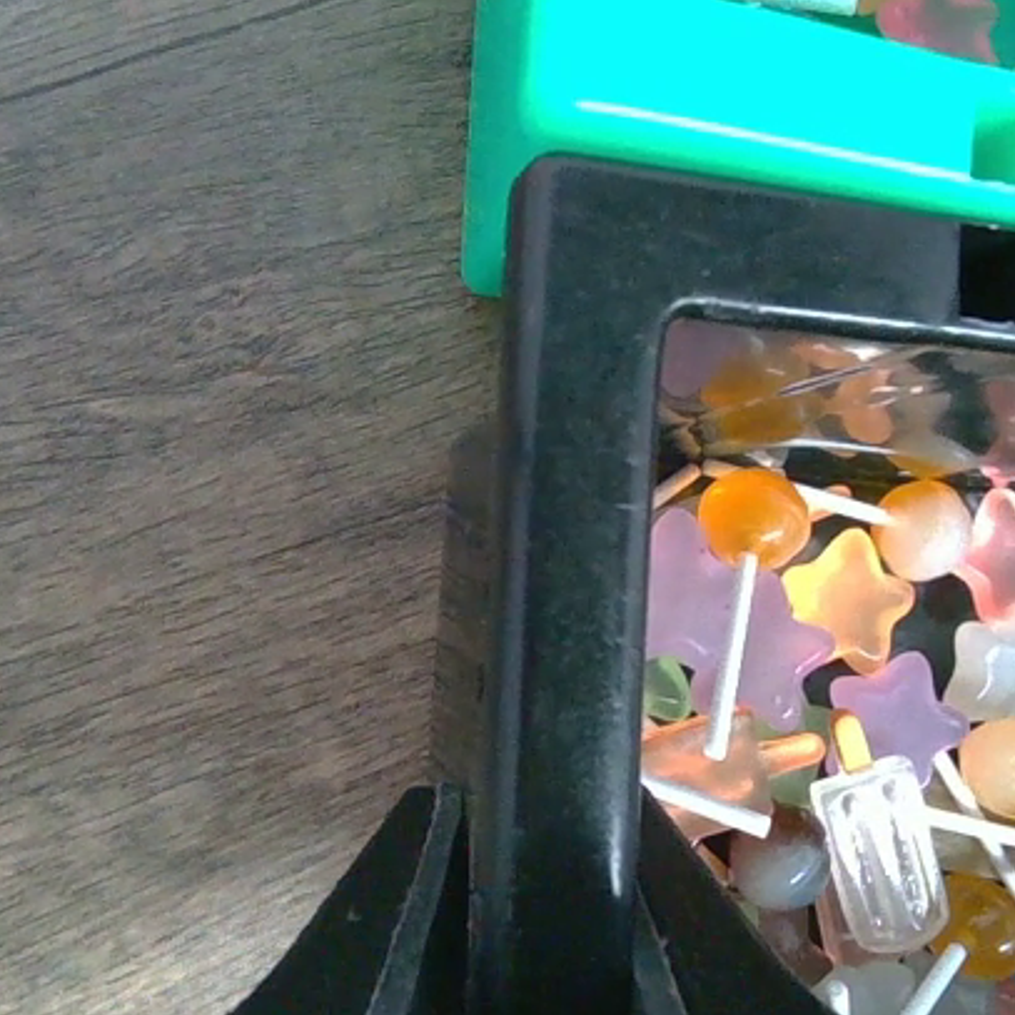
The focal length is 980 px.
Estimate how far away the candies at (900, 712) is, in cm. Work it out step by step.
Actual size: about 1.3 cm
Endpoints: (869, 741), (934, 683)
Size in pixels = sqrt((934 - 869)^2 + (741 - 683)^2) = 87 px
Distance = focal length * actual size / size in pixels = 980 * 1.3 / 87 = 14.6 cm
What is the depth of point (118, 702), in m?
0.13
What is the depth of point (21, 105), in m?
0.13
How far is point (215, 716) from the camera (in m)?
0.13
